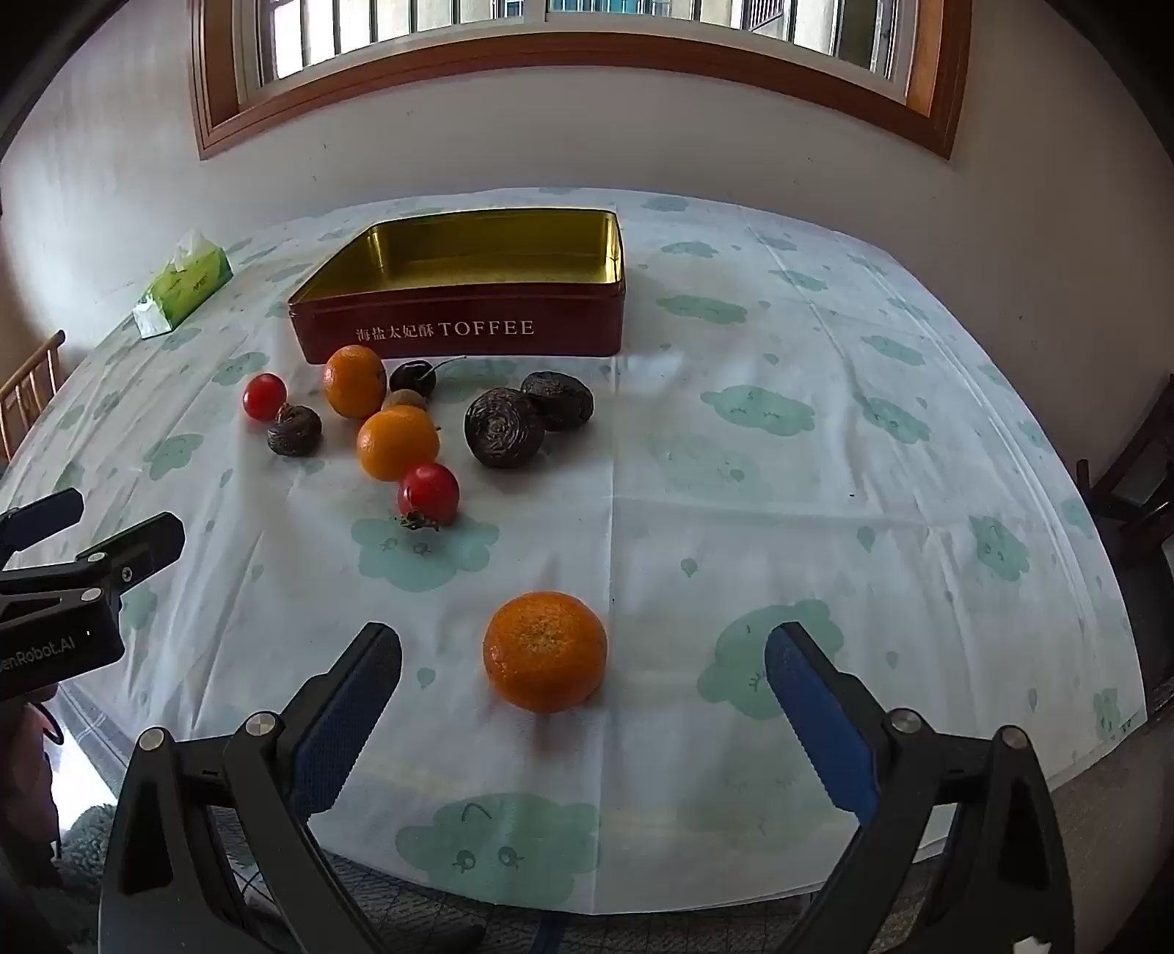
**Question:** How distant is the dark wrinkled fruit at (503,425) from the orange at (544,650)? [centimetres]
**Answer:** Roughly 10.7 cm

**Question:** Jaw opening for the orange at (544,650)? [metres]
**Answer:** Roughly 0.040 m

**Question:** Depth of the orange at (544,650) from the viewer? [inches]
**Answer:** Roughly 5.2 in

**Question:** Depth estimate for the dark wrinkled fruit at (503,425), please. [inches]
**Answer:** Roughly 7.9 in

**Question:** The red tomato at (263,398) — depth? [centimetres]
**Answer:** Roughly 22.8 cm

